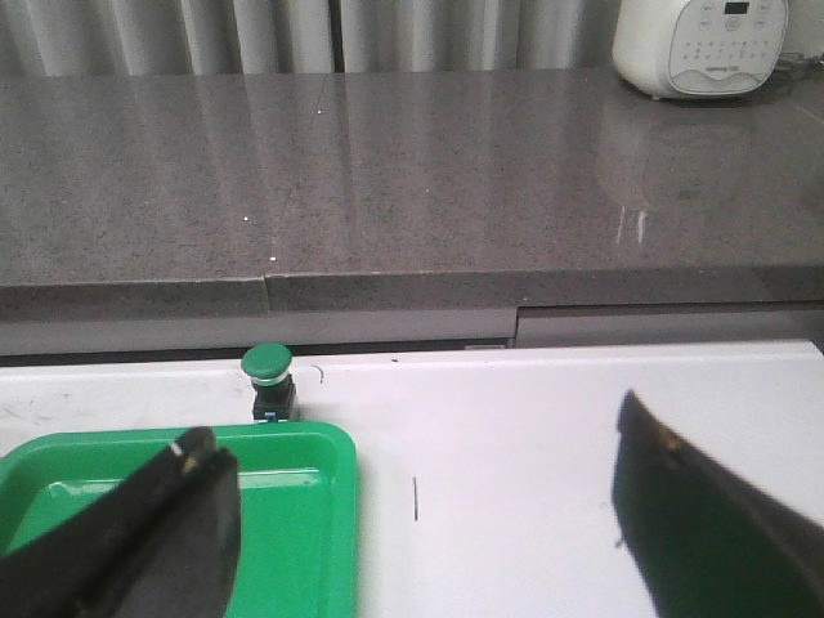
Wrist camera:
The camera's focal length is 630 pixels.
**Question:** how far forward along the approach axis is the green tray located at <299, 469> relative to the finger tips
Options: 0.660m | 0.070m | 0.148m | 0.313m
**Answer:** 0.313m

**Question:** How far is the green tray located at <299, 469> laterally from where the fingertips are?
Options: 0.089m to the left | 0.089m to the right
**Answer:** 0.089m to the left

